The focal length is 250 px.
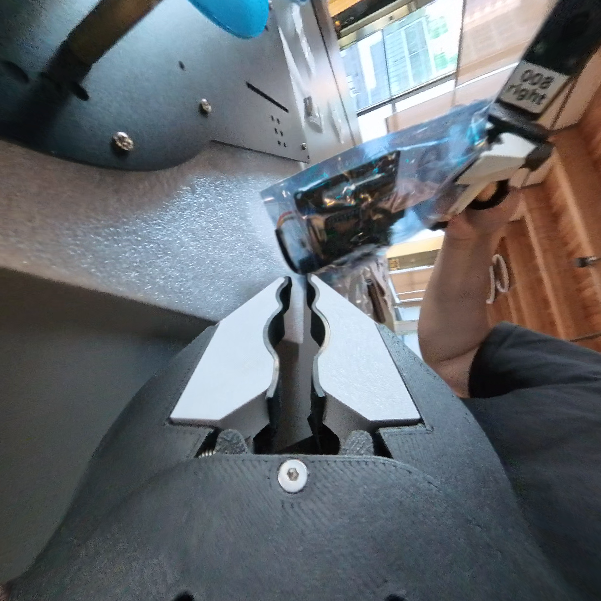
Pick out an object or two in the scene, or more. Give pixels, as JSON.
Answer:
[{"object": "clear plastic bag", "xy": [351, 208]}]

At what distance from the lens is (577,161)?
3.354 m

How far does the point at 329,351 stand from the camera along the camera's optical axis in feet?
0.276

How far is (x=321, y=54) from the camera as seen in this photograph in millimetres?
395

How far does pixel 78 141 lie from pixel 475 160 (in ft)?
0.674

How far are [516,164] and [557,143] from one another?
204.95 inches

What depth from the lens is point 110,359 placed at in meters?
0.078

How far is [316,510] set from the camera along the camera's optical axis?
0.149 feet

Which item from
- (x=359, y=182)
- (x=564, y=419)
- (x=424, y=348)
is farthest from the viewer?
(x=424, y=348)

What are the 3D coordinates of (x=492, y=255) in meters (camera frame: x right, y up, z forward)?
(0.258, 0.060, 0.339)

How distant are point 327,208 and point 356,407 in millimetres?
102

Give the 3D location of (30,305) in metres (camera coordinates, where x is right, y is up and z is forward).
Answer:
(-0.067, -0.001, 0.063)

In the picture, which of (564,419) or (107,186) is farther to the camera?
(564,419)

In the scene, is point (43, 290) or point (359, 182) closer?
point (43, 290)

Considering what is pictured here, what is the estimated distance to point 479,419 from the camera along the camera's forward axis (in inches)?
11.52

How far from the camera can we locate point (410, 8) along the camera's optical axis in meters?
2.612

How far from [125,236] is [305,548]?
0.095m

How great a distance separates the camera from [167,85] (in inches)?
3.83
